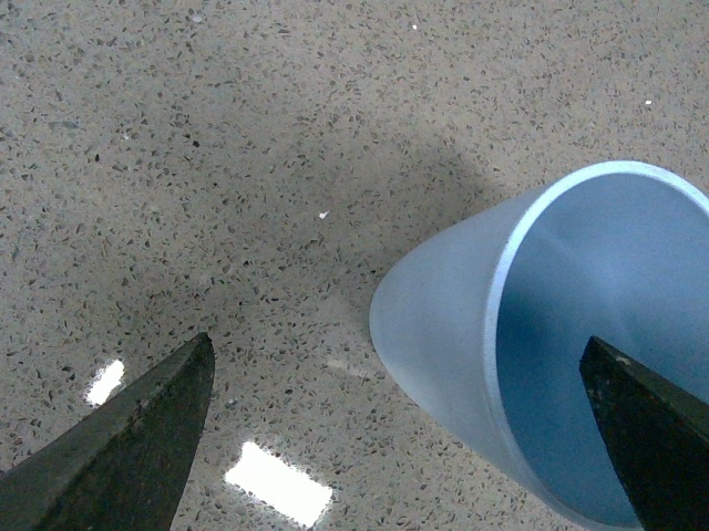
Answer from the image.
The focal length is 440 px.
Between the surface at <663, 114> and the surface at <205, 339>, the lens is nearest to the surface at <205, 339>.
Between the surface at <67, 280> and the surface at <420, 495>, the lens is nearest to the surface at <67, 280>.
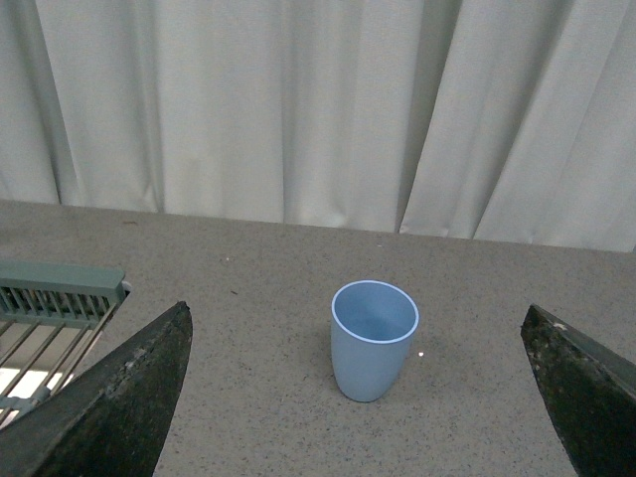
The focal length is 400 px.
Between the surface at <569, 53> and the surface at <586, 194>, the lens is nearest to the surface at <569, 53>.
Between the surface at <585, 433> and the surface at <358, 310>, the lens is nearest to the surface at <585, 433>.
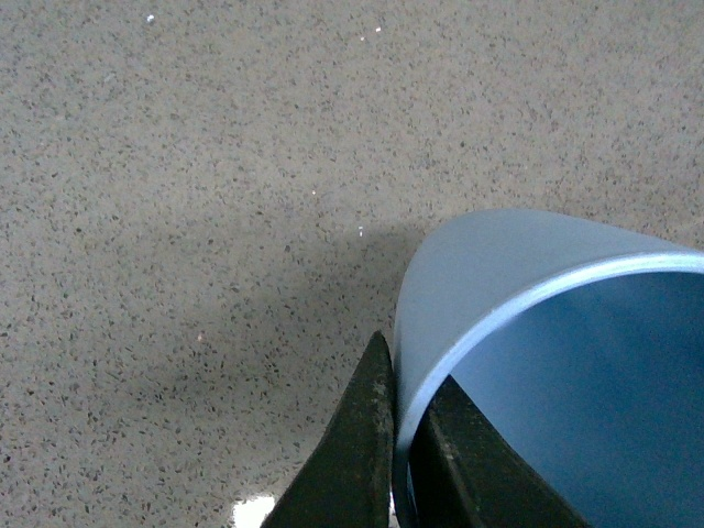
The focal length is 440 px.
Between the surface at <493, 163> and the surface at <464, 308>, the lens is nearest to the surface at <464, 308>.
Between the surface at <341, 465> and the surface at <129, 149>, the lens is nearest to the surface at <341, 465>.
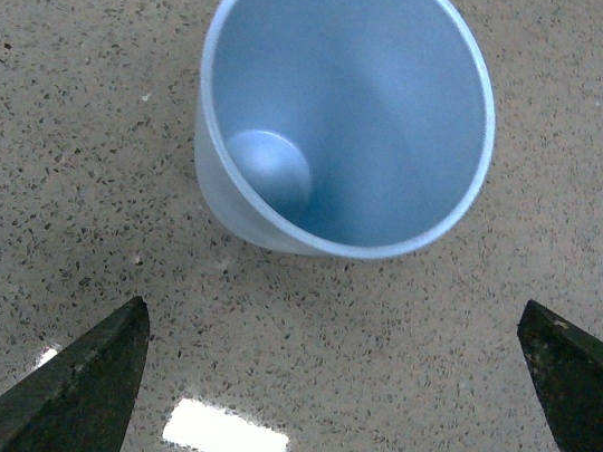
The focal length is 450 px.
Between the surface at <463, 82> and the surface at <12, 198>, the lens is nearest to the surface at <463, 82>.
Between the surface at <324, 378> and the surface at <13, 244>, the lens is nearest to the surface at <13, 244>.
